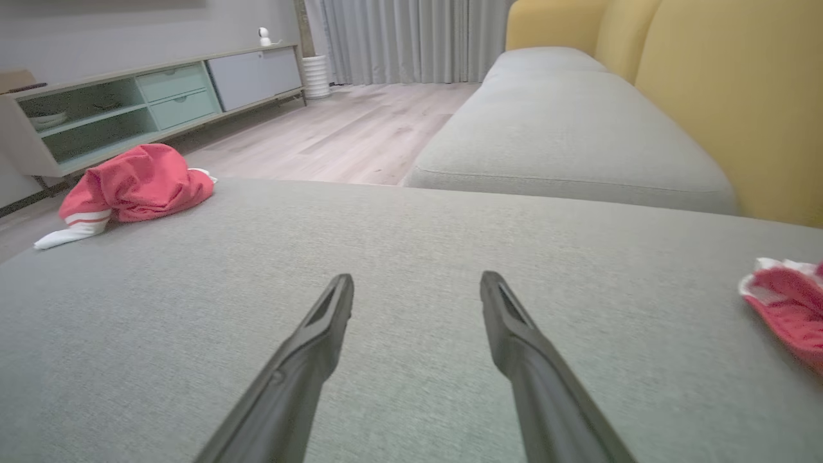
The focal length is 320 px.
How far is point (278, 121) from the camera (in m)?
2.50
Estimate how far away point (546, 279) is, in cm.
24.9
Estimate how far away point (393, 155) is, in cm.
164.9
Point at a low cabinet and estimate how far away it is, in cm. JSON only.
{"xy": [128, 103], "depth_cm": 170.1}
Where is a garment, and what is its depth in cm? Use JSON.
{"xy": [139, 183], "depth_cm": 39.7}
